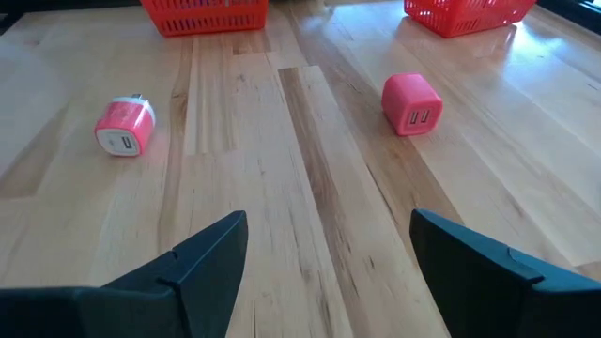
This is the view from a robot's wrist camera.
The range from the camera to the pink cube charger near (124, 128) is 8 inches.
